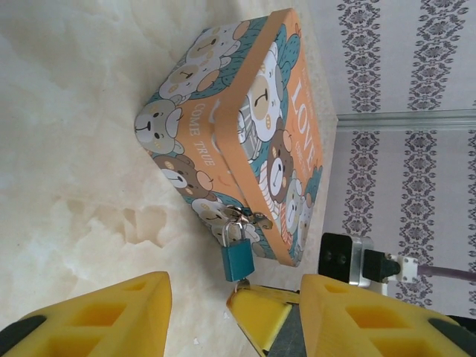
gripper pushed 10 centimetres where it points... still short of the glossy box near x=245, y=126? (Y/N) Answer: N
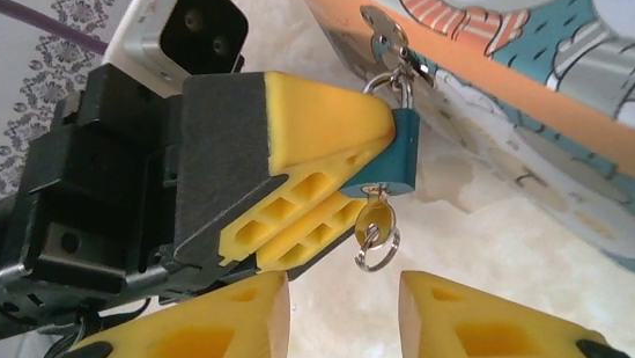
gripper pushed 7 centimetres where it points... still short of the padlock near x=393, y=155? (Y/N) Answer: N
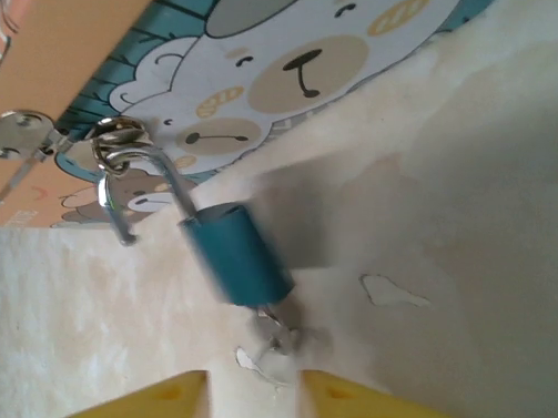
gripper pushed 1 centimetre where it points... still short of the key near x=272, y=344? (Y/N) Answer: Y
